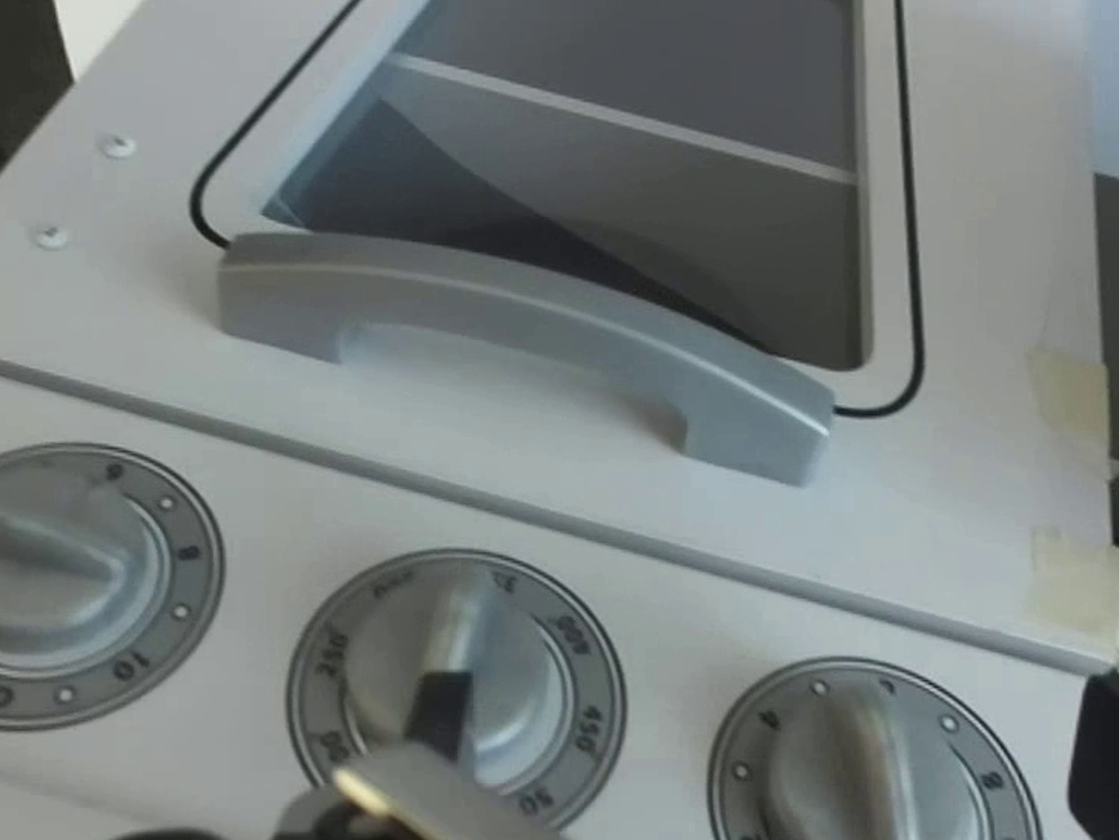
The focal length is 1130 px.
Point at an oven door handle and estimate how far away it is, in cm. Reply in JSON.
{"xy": [309, 285], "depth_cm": 21.8}
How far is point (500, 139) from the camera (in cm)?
32.5
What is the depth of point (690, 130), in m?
0.315
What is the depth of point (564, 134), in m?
0.320
